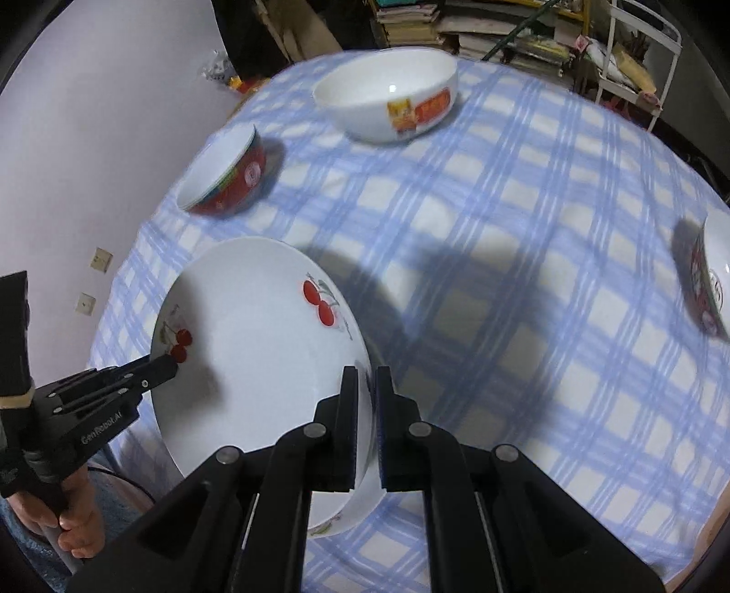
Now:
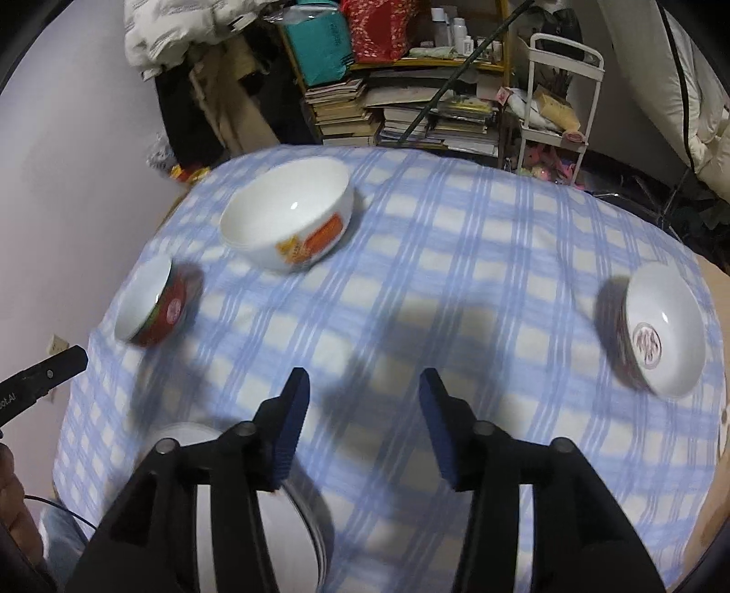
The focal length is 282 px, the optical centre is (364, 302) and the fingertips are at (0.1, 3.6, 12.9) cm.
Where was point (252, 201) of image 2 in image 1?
[348, 77]
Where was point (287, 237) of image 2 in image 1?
[399, 98]
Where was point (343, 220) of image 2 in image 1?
[450, 100]
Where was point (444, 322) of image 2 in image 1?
[545, 208]
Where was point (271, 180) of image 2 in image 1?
[367, 63]
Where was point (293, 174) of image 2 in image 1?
[393, 59]
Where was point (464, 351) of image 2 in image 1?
[566, 238]
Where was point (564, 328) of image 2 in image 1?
[648, 245]
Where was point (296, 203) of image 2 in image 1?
[396, 83]
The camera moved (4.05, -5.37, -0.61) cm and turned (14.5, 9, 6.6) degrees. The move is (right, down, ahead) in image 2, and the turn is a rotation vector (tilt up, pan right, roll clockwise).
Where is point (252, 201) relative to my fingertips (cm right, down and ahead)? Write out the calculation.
Match in image 1: (348, 77)
Lens distortion: too large to triangulate
Estimated depth ≈ 27.8 cm
Right of the camera ≈ -12.3 cm
Down from the camera ≈ -11.1 cm
From the fingertips = (right, down, depth) − fingertips = (-12.3, -11.1, 27.8) − (0.1, 3.6, 12.9) = (-12.4, -14.7, 14.9) cm
Between the fingers? no
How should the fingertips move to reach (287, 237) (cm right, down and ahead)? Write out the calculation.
Match in image 1: (399, 98)
Lens distortion: too large to triangulate
Estimated depth ≈ 20.3 cm
Right of the camera ≈ -5.8 cm
Down from the camera ≈ -4.9 cm
From the fingertips = (right, down, depth) − fingertips = (-5.8, -4.9, 20.3) − (0.1, 3.6, 12.9) = (-5.9, -8.5, 7.4) cm
Between the fingers? no
